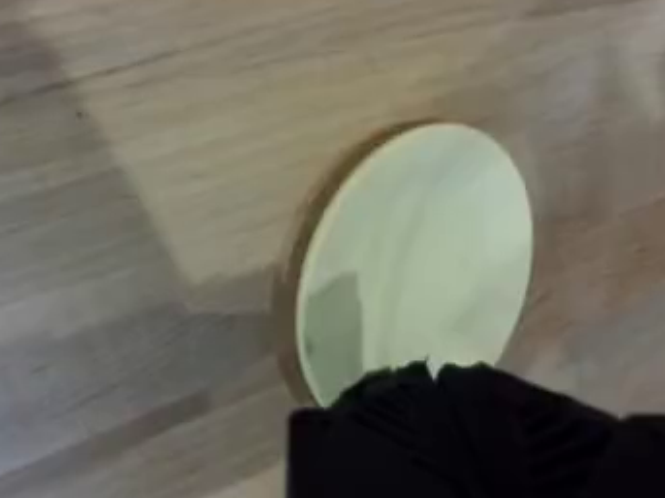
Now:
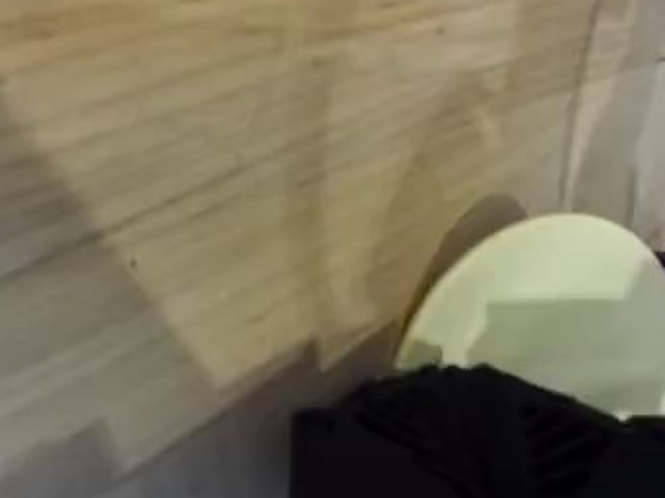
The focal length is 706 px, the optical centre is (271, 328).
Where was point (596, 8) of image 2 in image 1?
out of view
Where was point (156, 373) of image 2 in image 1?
[104, 201]
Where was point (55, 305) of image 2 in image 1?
[17, 134]
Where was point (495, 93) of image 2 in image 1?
[462, 9]
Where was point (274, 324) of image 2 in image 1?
[216, 183]
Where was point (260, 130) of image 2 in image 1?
[191, 23]
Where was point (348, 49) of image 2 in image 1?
out of view
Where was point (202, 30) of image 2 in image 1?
out of view
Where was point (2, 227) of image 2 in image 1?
out of view
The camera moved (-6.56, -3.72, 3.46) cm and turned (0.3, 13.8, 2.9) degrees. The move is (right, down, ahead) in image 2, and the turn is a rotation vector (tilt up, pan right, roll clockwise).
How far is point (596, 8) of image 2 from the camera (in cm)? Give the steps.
Same point in image 1: out of view, so can't triangulate
Depth ≈ 25.0 cm
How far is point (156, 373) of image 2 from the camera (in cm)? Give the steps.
Same point in image 1: (104, 201)
Lens distortion: small
Without the rotation = (104, 201) rotated by (-0.3, -13.8, -2.9) degrees = (-97, 207)
Shift in x = -97 - 156 = -253 px
Pixels from centre = -97 - 271 = -368 px
Depth = (focal length · move right - pixels from centre · move ahead) / shift = (706 · (-6.56) - (-368) · 3.46) / (-253) = (-4631.36 - (-1273.28)) / (-253) = -3358.08 / (-253) = 13.3 cm
